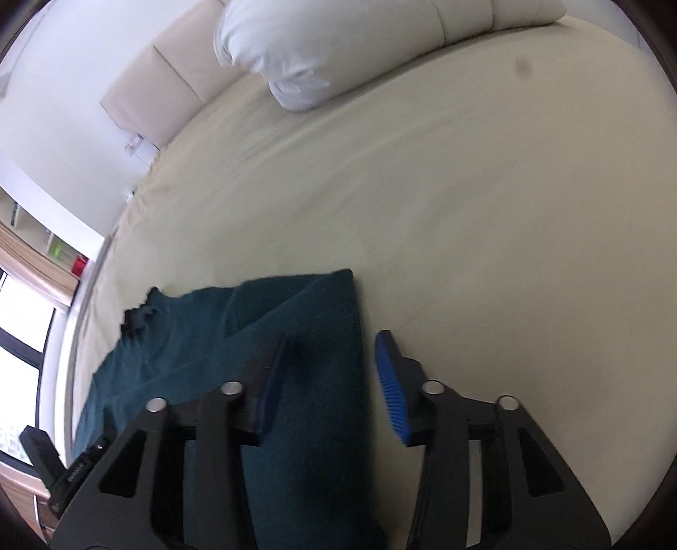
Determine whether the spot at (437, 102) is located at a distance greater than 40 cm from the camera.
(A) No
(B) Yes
A

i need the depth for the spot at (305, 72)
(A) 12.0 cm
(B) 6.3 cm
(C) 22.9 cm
C

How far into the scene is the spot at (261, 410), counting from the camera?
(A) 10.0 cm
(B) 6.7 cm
B

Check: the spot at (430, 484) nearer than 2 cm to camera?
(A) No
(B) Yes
A

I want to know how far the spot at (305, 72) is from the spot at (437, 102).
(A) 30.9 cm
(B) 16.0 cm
B

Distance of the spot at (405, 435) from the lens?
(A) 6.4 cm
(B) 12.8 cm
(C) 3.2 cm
A

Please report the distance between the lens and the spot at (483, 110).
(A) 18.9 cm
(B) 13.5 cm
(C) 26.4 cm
B

